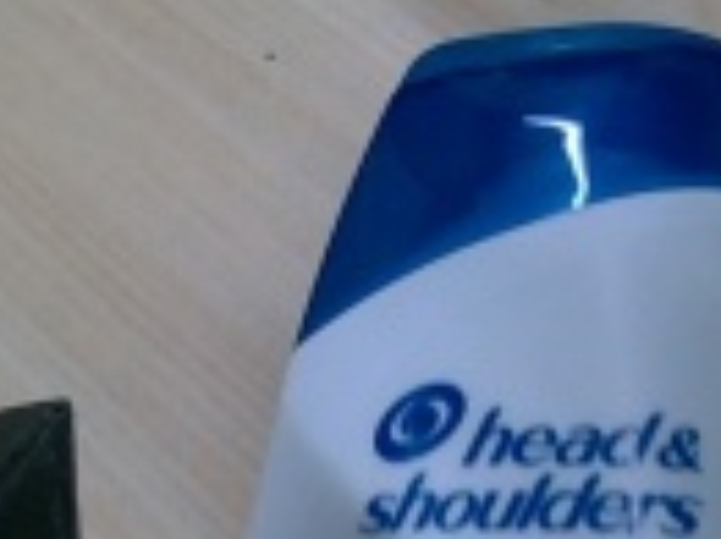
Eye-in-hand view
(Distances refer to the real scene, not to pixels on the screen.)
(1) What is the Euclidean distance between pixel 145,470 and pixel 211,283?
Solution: 28 millimeters.
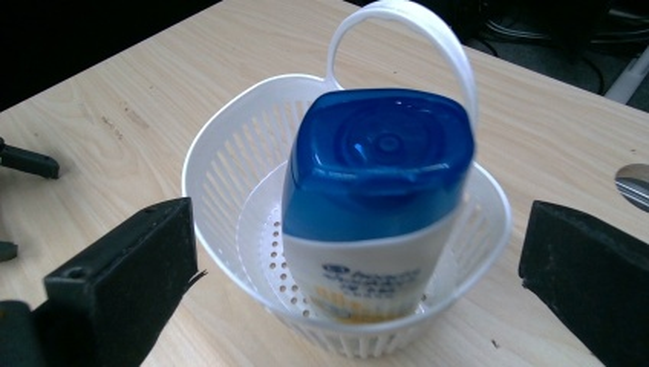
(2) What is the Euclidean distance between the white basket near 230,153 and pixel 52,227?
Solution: 197 millimeters.
